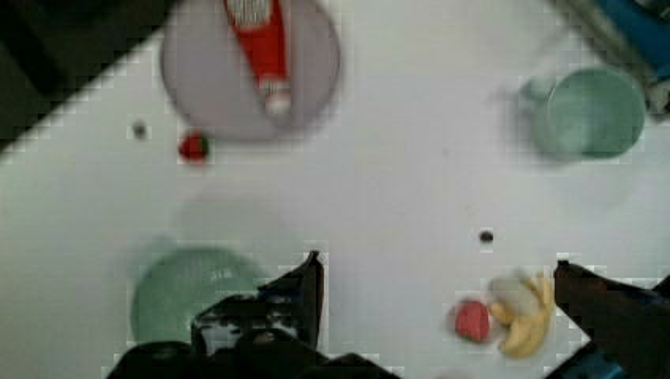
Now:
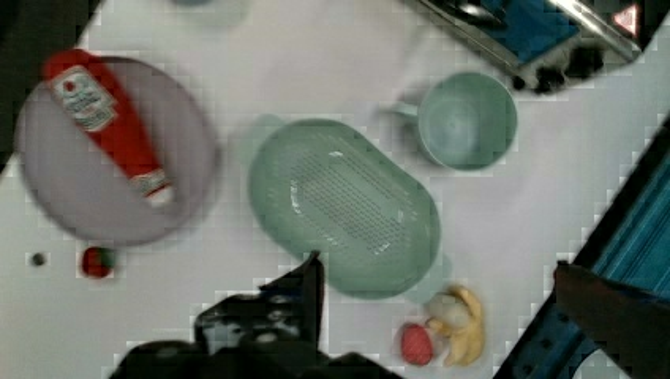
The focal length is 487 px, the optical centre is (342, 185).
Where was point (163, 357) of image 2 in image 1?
on the gripper
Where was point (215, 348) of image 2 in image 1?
on the gripper
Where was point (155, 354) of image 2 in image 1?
on the gripper
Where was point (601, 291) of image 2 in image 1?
on the gripper
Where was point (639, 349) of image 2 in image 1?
on the gripper
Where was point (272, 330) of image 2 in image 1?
on the gripper
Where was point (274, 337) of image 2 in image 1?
on the gripper
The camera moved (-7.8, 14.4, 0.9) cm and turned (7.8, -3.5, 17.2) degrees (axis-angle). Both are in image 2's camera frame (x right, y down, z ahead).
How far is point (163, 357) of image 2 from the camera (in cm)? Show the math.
Same point in image 1: it moves with the camera, so can't triangulate
Depth by eye ≈ 9.5 cm
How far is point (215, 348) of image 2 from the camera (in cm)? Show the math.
Same point in image 1: it moves with the camera, so can't triangulate
Depth by eye ≈ 10.3 cm
